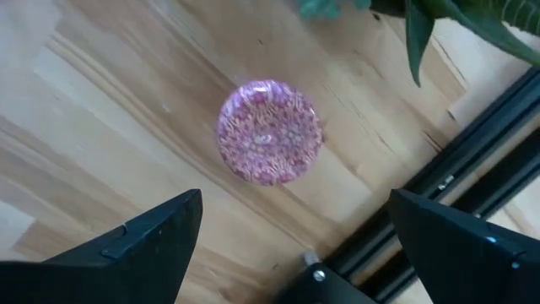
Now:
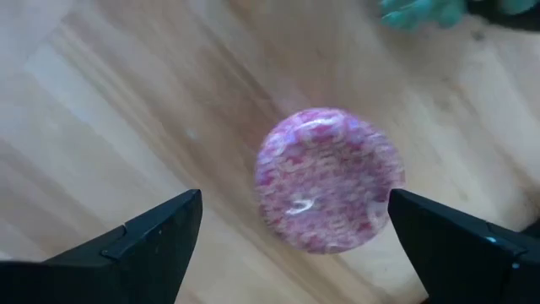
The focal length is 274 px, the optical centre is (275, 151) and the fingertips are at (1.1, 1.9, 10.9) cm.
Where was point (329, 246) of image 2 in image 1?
[275, 178]
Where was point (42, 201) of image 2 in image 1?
[59, 173]
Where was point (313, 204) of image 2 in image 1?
[258, 148]
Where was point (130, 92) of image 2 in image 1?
[116, 80]
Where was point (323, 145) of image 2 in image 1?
[259, 106]
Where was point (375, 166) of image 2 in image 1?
[298, 118]
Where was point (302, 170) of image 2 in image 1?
[248, 125]
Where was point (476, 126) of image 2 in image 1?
[384, 85]
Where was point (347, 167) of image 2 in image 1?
[278, 120]
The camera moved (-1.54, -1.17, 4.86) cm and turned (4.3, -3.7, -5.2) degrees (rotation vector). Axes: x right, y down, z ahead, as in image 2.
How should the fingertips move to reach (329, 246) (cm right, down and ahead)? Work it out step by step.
Match in image 1: (275, 178)
Lens distortion: small
Without the rotation = (275, 178) rotated by (-4.3, 3.7, 5.2) degrees = (289, 200)
Disparity in y = 200 − 246 = -46 px
Pixels from centre = 200 − 151 = 49 px
Depth = (focal length × move down − pixels from centre × move ahead) / disparity = (274 × (-1.17) − 49 × 4.86) / (-46) = (-320.58 − 238.14) / (-46) = -558.72 / (-46) = 12.1 cm
Right of the camera = (x − centre x) × depth / focal length = (329 − 275) × 12.1 / 274 = 2.4 cm
Down from the camera = (y − centre y) × depth / focal length = (246 − 151) × 12.1 / 274 = 4.2 cm
From the fingertips = (right, down, depth) − fingertips = (2.4, 4.2, 12.1) − (1.1, 1.9, 10.9) = (1.3, 2.3, 1.2) cm
Would the fingertips close on that exact spot? no
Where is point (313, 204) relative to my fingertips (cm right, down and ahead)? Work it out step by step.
Match in image 1: (258, 148)
Lens distortion: small
Without the rotation = (258, 148) rotated by (-4.3, 3.7, 5.2) degrees = (275, 168)
Disparity in x = 275 − 313 = -38 px
Pixels from centre = 275 − 275 = 0 px
Depth = (focal length × move right − pixels from centre × move ahead) / disparity = (274 × (-1.54) − 0 × 4.86) / (-38) = (-421.96 − 0) / (-38) = -421.96 / (-38) = 11.1 cm
Right of the camera = (x − centre x) × depth / focal length = (313 − 275) × 11.1 / 274 = 1.5 cm
Down from the camera = (y − centre y) × depth / focal length = (204 − 151) × 11.1 / 274 = 2.1 cm
From the fingertips = (right, down, depth) − fingertips = (1.5, 2.1, 11.1) − (1.1, 1.9, 10.9) = (0.4, 0.2, 0.2) cm
Would the fingertips close on that exact spot? yes
